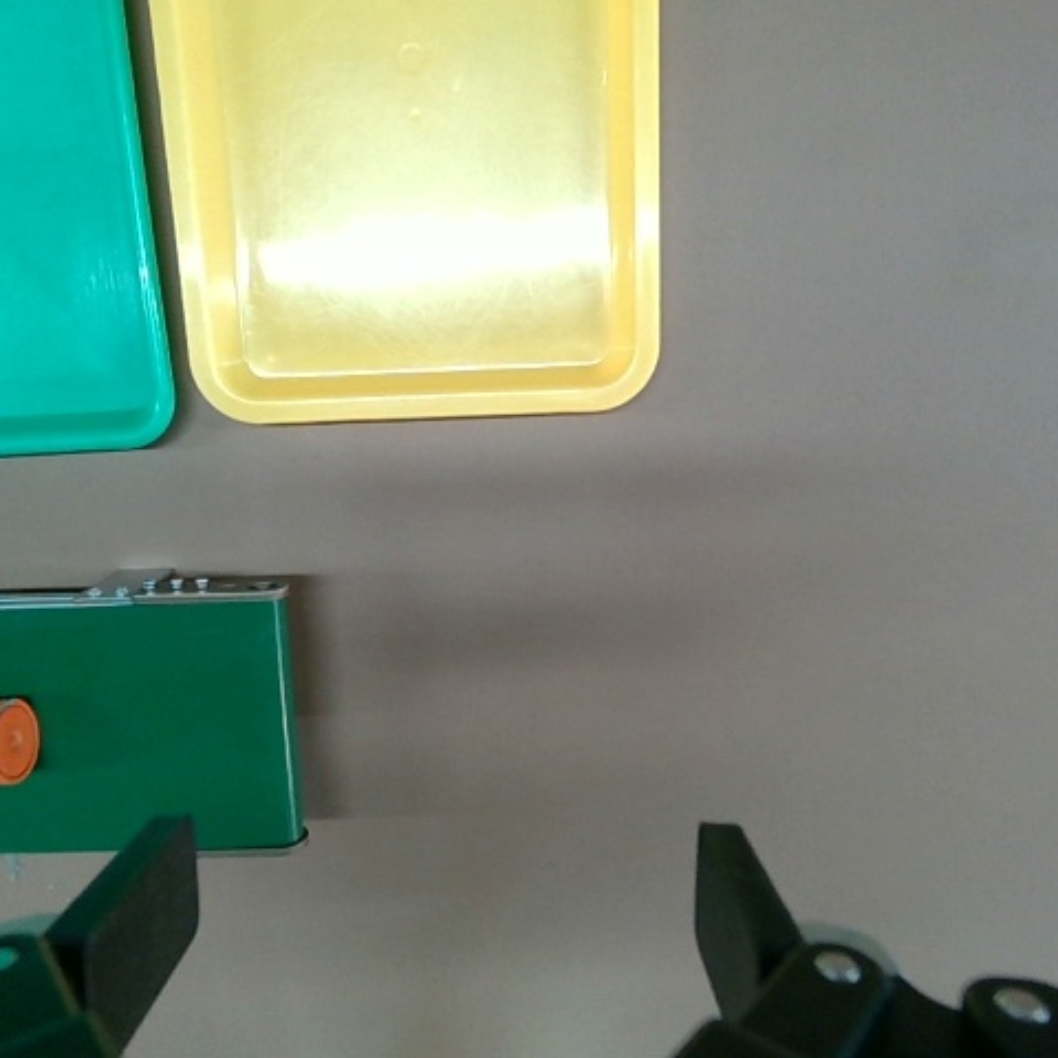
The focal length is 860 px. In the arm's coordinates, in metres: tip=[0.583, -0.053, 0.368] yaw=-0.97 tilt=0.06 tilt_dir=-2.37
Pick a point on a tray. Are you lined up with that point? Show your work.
Tray: at (413, 181)
Where the gripper would land: (480, 523)
Offset right in the picture: about -0.036 m
Offset up in the picture: about 0.199 m
Picture right, in the arm's axes = (cos(yaw), sin(yaw)) = (cos(-0.97), sin(-0.97)) = (0.565, -0.825)
Picture up, in the arm's axes = (-sin(yaw), cos(yaw)) = (0.825, 0.565)
Move = offset right * picture right + offset up * picture up = -0.036 * (0.565, -0.825) + 0.199 * (0.825, 0.565) = (0.144, 0.142) m
Target = tip + move = (0.583, -0.053) + (0.144, 0.142) = (0.727, 0.089) m
Length of the move = sqrt(0.144^2 + 0.142^2) = 0.202 m
Lined up (within 0.02 m)? 0.202 >= 0.02, so no
